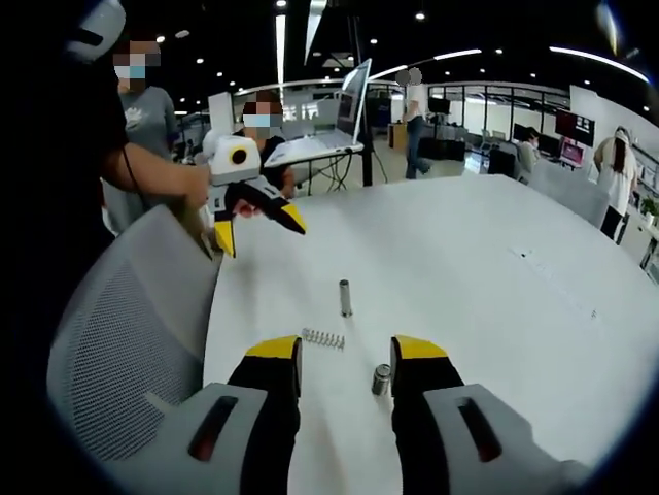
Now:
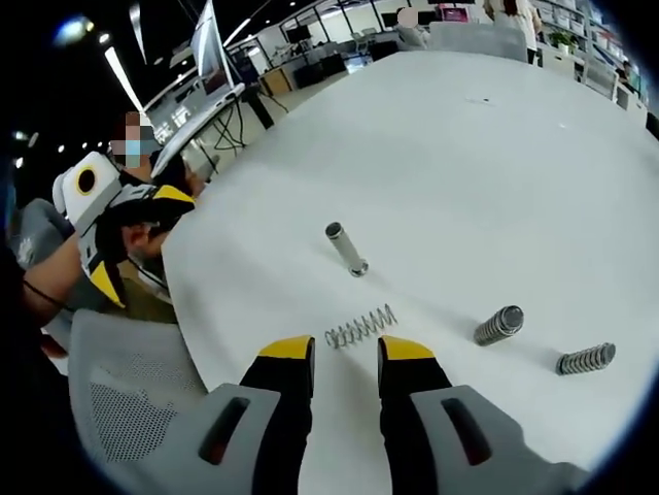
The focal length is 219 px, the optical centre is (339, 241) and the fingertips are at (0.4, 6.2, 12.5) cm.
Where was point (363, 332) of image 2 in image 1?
[323, 342]
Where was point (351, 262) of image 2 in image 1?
[343, 306]
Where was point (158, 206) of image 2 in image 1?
[278, 211]
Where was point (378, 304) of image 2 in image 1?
[339, 334]
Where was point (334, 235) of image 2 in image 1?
[342, 285]
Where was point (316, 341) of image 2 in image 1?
[302, 341]
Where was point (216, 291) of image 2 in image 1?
[267, 278]
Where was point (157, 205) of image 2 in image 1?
[278, 211]
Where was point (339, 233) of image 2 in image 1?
[345, 286]
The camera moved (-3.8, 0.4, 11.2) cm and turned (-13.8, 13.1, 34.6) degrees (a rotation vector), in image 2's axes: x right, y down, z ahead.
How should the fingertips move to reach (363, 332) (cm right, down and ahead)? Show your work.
In image 1: (323, 342)
Lens distortion: too large to triangulate
Depth by eye ≈ 15.0 cm
Right of the camera ≈ 1.7 cm
Down from the camera ≈ 6.7 cm
Offset = (right, down, depth) − fingertips = (1.7, 6.7, 15.0) − (0.4, 6.2, 12.5) = (1.3, 0.5, 2.5) cm
Between the fingers? no
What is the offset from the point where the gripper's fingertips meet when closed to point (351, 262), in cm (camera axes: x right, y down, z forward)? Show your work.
In image 1: (343, 306)
Lens distortion: small
With the camera's turn undone = (343, 306) rotated by (13.8, -13.1, -34.6) degrees = (316, 256)
Parallax in x = 316 − 351 = -35 px
Pixels from centre = 316 − 339 = -23 px
Depth = (focal length × move right − pixels from centre × move ahead) ÷ parallax = (219 × (-3.8) − (-23) × 11.2) ÷ (-35) = (-832.2 − (-257.6)) ÷ (-35) = -574.6 ÷ (-35) = 16.4 cm
Right of the camera = (x − centre x) × depth ÷ focal length = (351 − 339) × 16.4 ÷ 219 = 0.9 cm
Down from the camera = (y − centre y) × depth ÷ focal length = (262 − 241) × 16.4 ÷ 219 = 1.6 cm
Offset = (right, down, depth) − fingertips = (0.9, 1.6, 16.4) − (0.4, 6.2, 12.5) = (0.5, -4.6, 3.9) cm
Between the fingers? no
